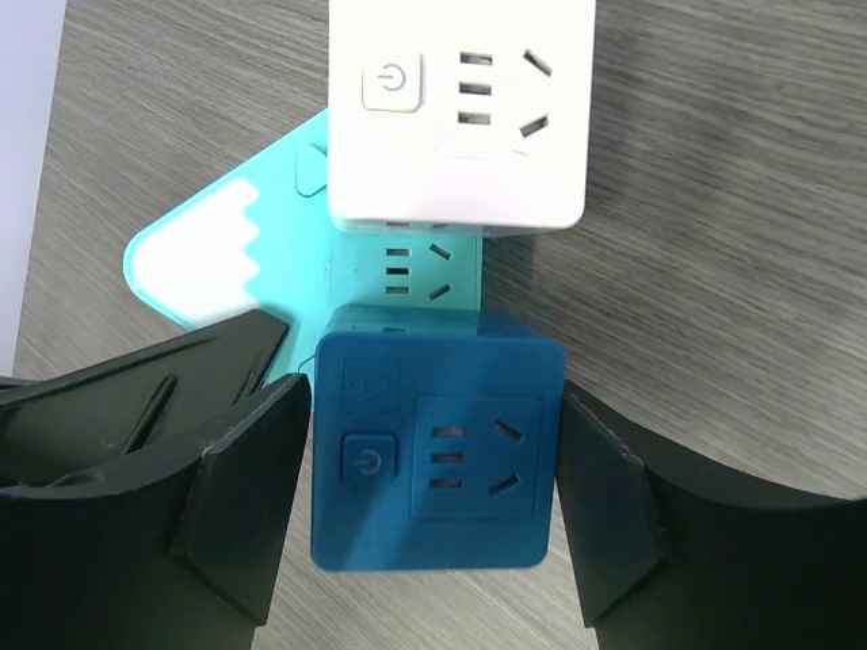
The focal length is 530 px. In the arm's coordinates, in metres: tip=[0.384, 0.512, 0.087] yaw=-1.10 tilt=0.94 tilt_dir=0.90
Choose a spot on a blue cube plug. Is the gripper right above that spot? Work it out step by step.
Blue cube plug: at (434, 462)
Spot straight below the gripper: (425, 388)
Gap right in the picture ≈ 0.016 m
Gap up in the picture ≈ -0.013 m
Picture right, in the arm's axes = (cos(yaw), sin(yaw)) = (cos(-1.10), sin(-1.10)) = (0.454, -0.891)
Picture up, in the arm's axes = (-sin(yaw), cos(yaw)) = (0.891, 0.454)
Move = gap right × picture right + gap up × picture up = 0.016 × (0.454, -0.891) + (-0.013) × (0.891, 0.454) = (-0.004, -0.020) m
Goal = tip + move = (0.384, 0.512) + (-0.004, -0.020) = (0.380, 0.492) m
Distance to move = √((-0.004)² + (-0.020)²) = 0.02040 m
Lined up (within 0.02 m)? 0.02040 ≥ 0.02, so no
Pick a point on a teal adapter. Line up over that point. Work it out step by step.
Teal adapter: at (259, 249)
Spot straight below the gripper: (425, 388)
Gap right in the picture ≈ -0.056 m
Gap up in the picture ≈ 0.041 m
Picture right, in the arm's axes = (cos(yaw), sin(yaw)) = (cos(-1.10), sin(-1.10)) = (0.454, -0.891)
Picture up, in the arm's axes = (-sin(yaw), cos(yaw)) = (0.891, 0.454)
Move = gap right × picture right + gap up × picture up = -0.056 × (0.454, -0.891) + 0.041 × (0.891, 0.454) = (0.011, 0.069) m
Goal = tip + move = (0.384, 0.512) + (0.011, 0.069) = (0.395, 0.581) m
Distance to move = √(0.011² + 0.069²) = 0.070 m
Lined up already (within 0.02 m)? 0.070 ≥ 0.02, so no
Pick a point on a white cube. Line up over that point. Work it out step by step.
White cube: at (461, 110)
Spot straight below the gripper: (425, 388)
Gap right in the picture ≈ 0.024 m
Gap up in the picture ≈ 0.066 m
Picture right, in the arm's axes = (cos(yaw), sin(yaw)) = (cos(-1.10), sin(-1.10)) = (0.454, -0.891)
Picture up, in the arm's axes = (-sin(yaw), cos(yaw)) = (0.891, 0.454)
Move = gap right × picture right + gap up × picture up = 0.024 × (0.454, -0.891) + 0.066 × (0.891, 0.454) = (0.070, 0.009) m
Goal = tip + move = (0.384, 0.512) + (0.070, 0.009) = (0.454, 0.521) m
Distance to move = √(0.070² + 0.009²) = 0.071 m
Lined up already (within 0.02 m)? 0.071 ≥ 0.02, so no
